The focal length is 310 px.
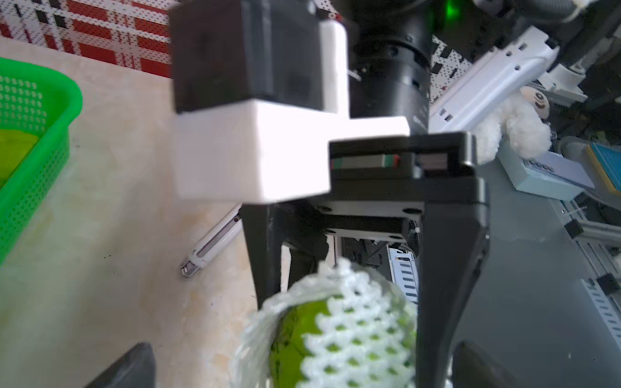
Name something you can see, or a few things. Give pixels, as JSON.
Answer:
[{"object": "white foam net", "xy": [353, 356]}, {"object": "custard apple", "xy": [295, 342]}]

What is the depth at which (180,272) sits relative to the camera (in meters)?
0.376

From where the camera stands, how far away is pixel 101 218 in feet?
1.272

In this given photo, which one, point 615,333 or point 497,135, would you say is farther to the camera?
point 497,135

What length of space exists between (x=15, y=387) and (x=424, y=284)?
0.374 meters

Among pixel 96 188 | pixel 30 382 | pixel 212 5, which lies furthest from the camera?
pixel 96 188

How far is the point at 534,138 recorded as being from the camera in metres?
0.624

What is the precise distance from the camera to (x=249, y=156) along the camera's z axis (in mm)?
61

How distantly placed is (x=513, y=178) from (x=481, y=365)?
717mm

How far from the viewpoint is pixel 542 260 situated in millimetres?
568

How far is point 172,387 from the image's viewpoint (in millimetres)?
308

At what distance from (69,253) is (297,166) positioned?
404mm

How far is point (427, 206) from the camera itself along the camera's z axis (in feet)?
0.379

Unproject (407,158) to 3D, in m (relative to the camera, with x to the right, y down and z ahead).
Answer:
(0.039, -0.013, 0.123)

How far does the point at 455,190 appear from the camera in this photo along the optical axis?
112 mm

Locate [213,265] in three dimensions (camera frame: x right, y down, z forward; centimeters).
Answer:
(-12.5, 8.5, 39.3)

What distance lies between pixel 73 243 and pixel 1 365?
12.3 centimetres

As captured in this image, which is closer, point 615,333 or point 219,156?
point 219,156
